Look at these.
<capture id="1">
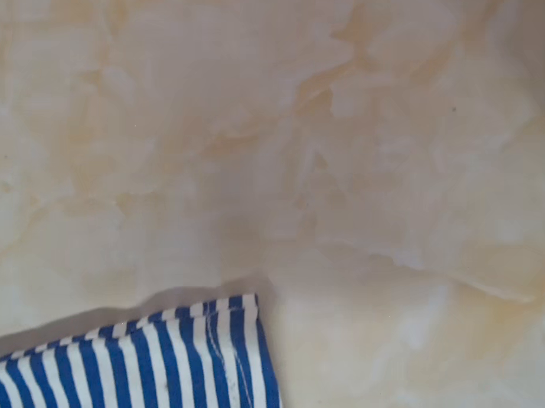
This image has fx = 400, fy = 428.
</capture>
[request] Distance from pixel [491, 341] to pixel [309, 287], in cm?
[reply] approximately 6.3 centimeters
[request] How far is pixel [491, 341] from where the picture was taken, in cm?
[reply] approximately 14.2 centimeters
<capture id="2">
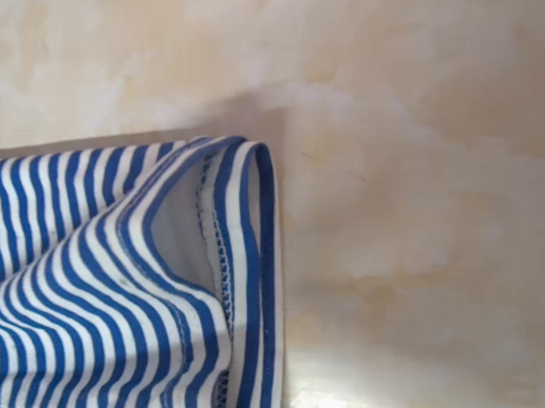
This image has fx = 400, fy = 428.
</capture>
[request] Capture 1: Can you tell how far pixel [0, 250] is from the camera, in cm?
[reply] approximately 13.6 centimeters
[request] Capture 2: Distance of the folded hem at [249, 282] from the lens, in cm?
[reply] approximately 12.3 centimeters
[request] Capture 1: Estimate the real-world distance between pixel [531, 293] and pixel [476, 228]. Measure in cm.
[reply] approximately 2.7 centimeters
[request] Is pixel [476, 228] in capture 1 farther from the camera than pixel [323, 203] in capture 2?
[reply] yes
